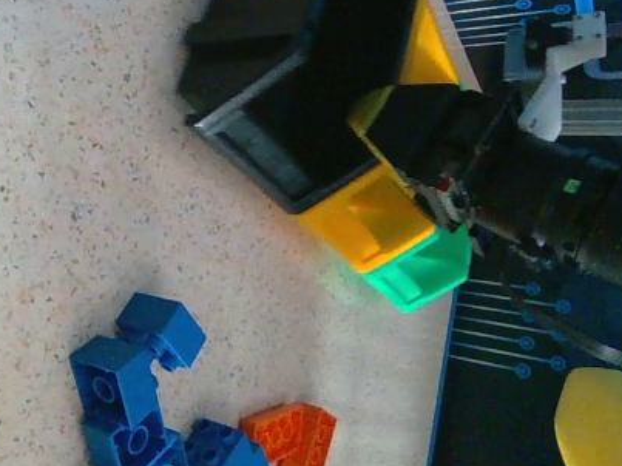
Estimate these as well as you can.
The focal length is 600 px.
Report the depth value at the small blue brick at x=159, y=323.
28.7 centimetres
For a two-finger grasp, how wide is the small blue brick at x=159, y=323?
2.5 centimetres
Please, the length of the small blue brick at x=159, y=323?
4.2 centimetres
